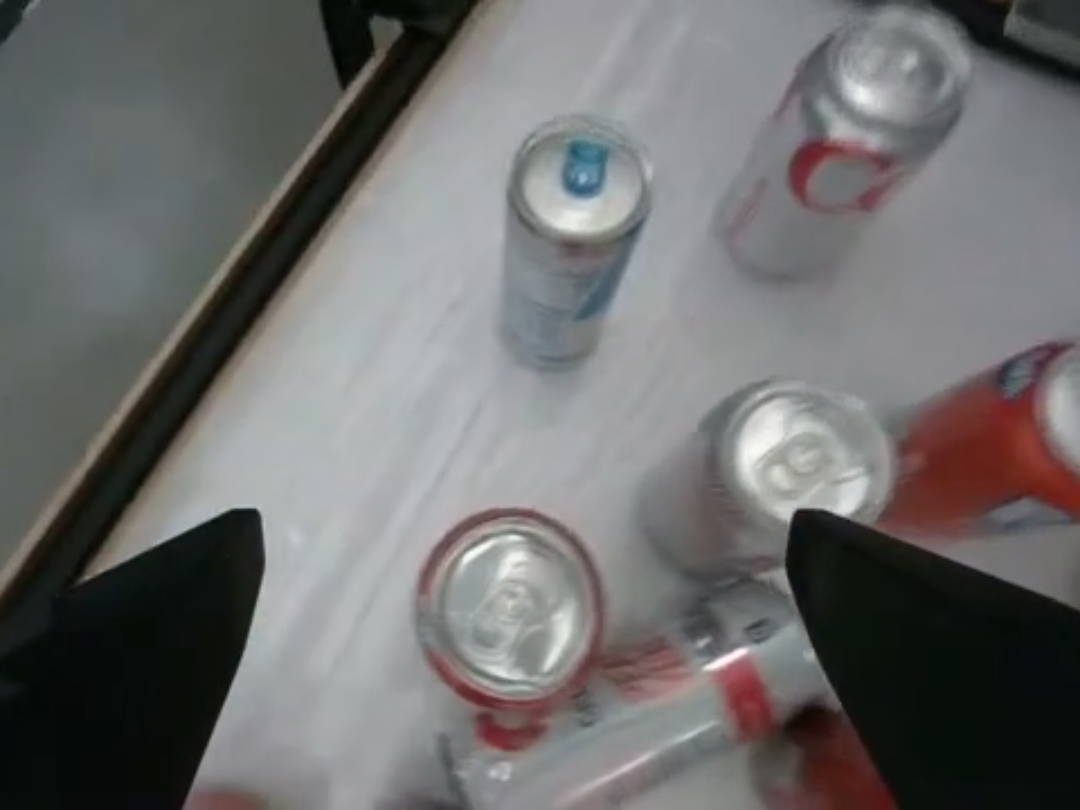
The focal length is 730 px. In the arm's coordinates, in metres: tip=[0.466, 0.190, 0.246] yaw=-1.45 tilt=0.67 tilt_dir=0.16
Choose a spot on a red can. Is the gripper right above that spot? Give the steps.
Red can: at (1033, 448)
Going straight down, the gripper lands at: (500, 600)
Error right in the picture ≈ 0.182 m
Error up in the picture ≈ 0.047 m
Picture right, in the arm's axes = (cos(yaw), sin(yaw)) = (cos(-1.45), sin(-1.45)) = (0.121, -0.993)
Picture up, in the arm's axes = (-sin(yaw), cos(yaw)) = (0.993, 0.121)
Move = error right × picture right + error up × picture up = 0.182 × (0.121, -0.993) + 0.047 × (0.993, 0.121) = (0.069, -0.175) m
Target = tip + move = (0.466, 0.190) + (0.069, -0.175) = (0.535, 0.015) m
Length of the move = √(0.069² + (-0.175)²) = 0.188 m
Lined up (within 0.02 m)? 0.188 ≥ 0.02, so no
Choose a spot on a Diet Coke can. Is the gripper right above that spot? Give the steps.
Diet Coke can: at (867, 111)
Going straight down, the gripper lands at: (500, 600)
Error right in the picture ≈ 0.146 m
Error up in the picture ≈ 0.180 m
Picture right, in the arm's axes = (cos(yaw), sin(yaw)) = (cos(-1.45), sin(-1.45)) = (0.121, -0.993)
Picture up, in the arm's axes = (-sin(yaw), cos(yaw)) = (0.993, 0.121)
Move = error right × picture right + error up × picture up = 0.146 × (0.121, -0.993) + 0.180 × (0.993, 0.121) = (0.196, -0.123) m
Target = tip + move = (0.466, 0.190) + (0.196, -0.123) = (0.662, 0.067) m
Length of the move = √(0.196² + (-0.123)²) = 0.231 m
Lined up (within 0.02 m)? 0.231 ≥ 0.02, so no
